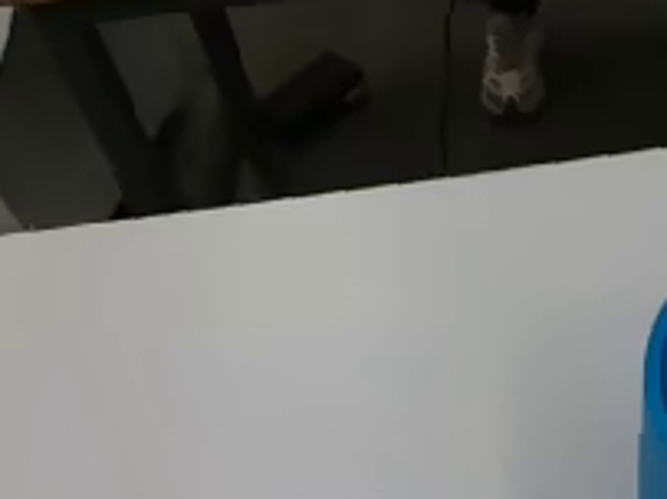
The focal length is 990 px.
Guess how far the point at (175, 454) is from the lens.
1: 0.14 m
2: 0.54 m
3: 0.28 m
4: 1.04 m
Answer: 2
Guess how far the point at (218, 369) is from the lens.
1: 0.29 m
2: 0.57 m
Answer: 2
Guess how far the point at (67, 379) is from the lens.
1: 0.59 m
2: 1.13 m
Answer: 1
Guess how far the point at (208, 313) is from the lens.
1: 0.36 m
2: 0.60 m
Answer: 2
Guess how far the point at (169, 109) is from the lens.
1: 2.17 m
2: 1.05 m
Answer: 1
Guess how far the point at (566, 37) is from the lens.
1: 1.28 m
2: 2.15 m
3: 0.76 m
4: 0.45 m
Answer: 2
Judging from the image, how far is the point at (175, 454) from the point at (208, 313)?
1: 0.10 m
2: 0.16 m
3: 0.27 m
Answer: 1
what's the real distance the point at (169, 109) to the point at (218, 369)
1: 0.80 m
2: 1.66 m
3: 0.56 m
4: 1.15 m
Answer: 2
